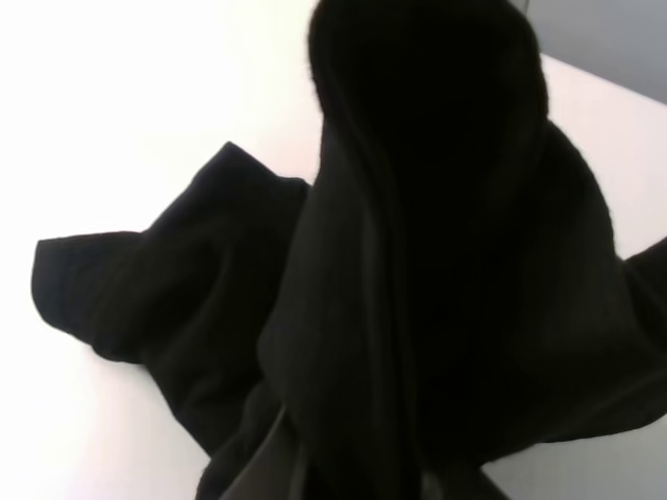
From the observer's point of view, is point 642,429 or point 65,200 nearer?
point 642,429

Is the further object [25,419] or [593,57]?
[593,57]

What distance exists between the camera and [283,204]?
1.152 feet

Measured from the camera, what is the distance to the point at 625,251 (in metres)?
0.341

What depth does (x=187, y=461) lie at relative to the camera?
13.21 inches

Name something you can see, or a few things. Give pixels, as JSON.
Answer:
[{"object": "black cloth", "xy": [417, 271]}]

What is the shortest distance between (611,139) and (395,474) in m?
0.331

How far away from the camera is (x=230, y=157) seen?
0.353 m

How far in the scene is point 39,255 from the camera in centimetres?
35.3

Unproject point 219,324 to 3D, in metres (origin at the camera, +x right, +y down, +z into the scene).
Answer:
(-0.057, 0.036, 0.322)

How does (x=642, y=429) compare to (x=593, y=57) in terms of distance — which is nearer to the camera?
(x=642, y=429)

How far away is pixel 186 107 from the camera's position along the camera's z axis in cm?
41.4

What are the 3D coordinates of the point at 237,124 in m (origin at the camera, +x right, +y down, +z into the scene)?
(-0.060, -0.083, 0.403)

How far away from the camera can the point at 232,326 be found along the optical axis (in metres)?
0.323

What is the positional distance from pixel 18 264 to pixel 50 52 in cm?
15.8

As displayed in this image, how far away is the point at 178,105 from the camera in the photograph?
1.362ft

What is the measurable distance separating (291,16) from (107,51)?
13.0 centimetres

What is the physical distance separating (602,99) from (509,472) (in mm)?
221
